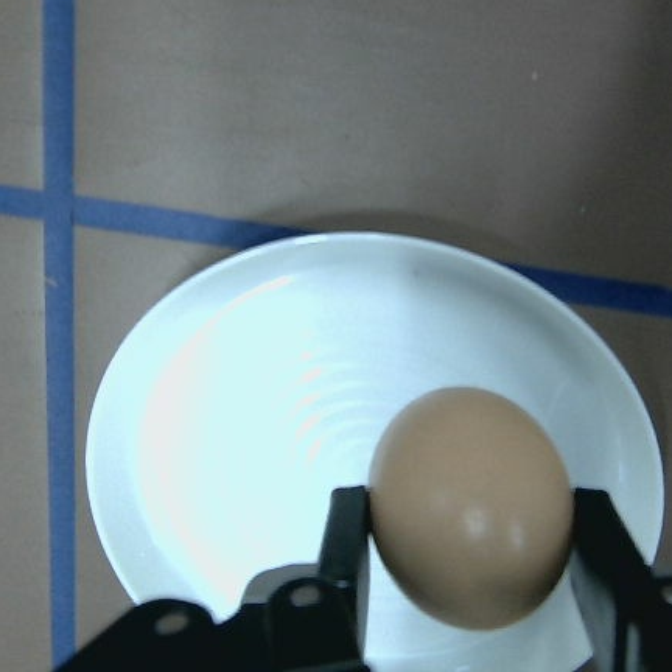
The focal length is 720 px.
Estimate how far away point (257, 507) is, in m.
0.249
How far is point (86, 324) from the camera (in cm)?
23.8
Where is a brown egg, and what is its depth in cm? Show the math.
Location: (473, 507)
Edges: (471, 388), (471, 627)
Apparent span = 627 - 388 = 239 px
Physical span ~ 4.5 cm
Distance from the camera = focal length * physical span / apparent span = 720 * 4.5 / 239 = 13.6 cm
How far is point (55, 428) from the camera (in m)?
0.252
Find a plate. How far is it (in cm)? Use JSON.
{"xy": [248, 399], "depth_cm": 23.6}
